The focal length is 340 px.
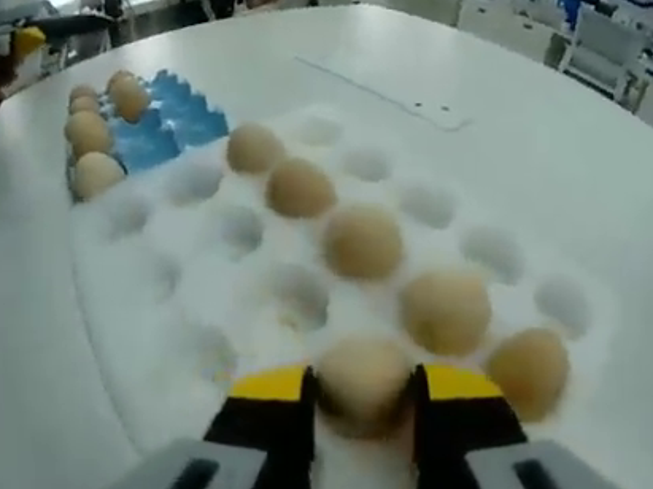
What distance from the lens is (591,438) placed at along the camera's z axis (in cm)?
11.7

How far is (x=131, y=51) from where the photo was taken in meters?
0.53

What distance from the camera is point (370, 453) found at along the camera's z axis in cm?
10.4

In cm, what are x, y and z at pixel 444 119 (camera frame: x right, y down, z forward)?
(12.9, -13.8, 33.5)

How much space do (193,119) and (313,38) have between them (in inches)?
15.55

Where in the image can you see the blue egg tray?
(175,113)

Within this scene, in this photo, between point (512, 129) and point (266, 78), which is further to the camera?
point (266, 78)

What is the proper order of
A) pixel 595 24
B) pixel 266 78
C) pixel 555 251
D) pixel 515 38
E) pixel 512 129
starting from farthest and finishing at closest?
pixel 515 38, pixel 595 24, pixel 266 78, pixel 512 129, pixel 555 251

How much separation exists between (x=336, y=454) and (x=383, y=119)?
30.6cm

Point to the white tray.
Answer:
(154, 334)

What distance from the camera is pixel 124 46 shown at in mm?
571

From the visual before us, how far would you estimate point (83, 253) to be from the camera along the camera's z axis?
158 millimetres

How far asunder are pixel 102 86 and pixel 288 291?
1.654 feet

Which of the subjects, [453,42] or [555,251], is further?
[453,42]

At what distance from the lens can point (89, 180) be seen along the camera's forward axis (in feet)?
0.60

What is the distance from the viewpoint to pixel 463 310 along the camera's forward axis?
12.7cm

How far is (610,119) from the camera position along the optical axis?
42.4cm

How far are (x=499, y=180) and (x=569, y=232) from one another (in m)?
0.08

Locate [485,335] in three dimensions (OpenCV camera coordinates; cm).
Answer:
(6.9, 4.2, 13.2)

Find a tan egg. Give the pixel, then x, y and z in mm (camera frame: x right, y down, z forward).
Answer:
(364, 378), at (12, 48, 111)
